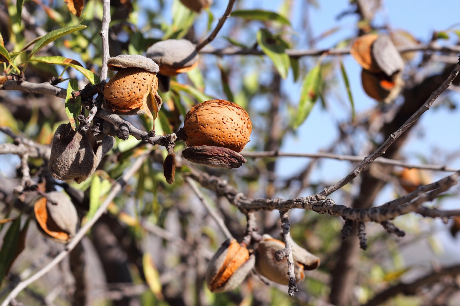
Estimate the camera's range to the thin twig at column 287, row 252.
The depth of the thin twig at column 287, row 252 is 24.7 cm.

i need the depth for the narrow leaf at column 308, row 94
The picture puts the narrow leaf at column 308, row 94 at a depth of 40.7 cm.

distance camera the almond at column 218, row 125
The estimated depth of the almond at column 218, row 125 from the camera is 24.8 cm.

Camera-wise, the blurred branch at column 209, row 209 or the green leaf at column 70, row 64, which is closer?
Of the two, the blurred branch at column 209, row 209 and the green leaf at column 70, row 64, the one nearest the camera is the green leaf.

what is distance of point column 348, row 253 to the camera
Point column 348, row 253 is at a depth of 53.0 cm.

